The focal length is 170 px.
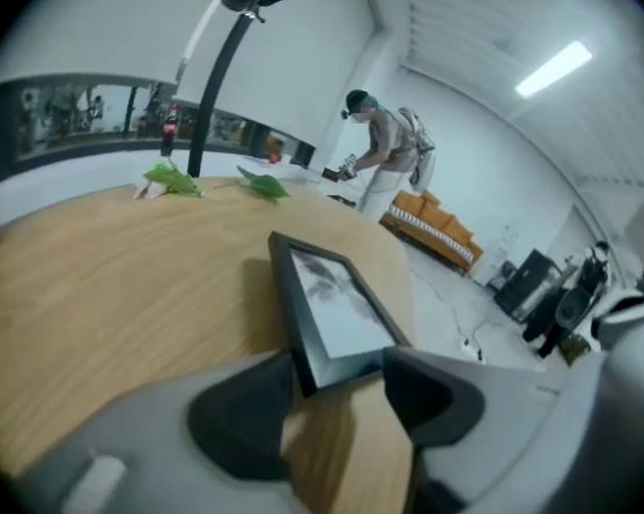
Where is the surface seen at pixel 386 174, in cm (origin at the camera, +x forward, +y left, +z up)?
(131.2, -53.0, 69.1)

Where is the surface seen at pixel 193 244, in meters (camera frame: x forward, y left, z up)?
(0.168, 0.141, 0.015)

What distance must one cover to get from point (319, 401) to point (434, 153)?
1.77m

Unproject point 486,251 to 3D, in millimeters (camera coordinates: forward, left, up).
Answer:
(2270, -2833, 128)

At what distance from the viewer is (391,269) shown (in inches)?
11.71

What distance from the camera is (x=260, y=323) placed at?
0.415 ft

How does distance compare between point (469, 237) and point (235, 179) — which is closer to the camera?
point (235, 179)

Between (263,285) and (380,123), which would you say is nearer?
(263,285)

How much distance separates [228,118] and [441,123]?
2.93 m

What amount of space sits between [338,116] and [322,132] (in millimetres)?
279

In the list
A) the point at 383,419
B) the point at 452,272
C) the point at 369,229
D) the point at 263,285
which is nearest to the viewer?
the point at 383,419

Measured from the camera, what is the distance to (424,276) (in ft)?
5.28

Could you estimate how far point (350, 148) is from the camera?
2.31 metres

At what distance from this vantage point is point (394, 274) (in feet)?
0.95

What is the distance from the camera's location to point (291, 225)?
29.3 centimetres

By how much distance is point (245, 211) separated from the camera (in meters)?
0.28

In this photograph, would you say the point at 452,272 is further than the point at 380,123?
Yes

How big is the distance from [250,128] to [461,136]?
2990 mm

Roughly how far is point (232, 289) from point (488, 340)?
1868 millimetres

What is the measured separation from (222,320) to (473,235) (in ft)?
11.50

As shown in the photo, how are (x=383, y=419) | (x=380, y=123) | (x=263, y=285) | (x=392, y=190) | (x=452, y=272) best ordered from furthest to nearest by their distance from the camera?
1. (x=452, y=272)
2. (x=392, y=190)
3. (x=380, y=123)
4. (x=263, y=285)
5. (x=383, y=419)

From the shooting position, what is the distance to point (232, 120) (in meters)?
1.12

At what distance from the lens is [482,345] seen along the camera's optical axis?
0.93 metres
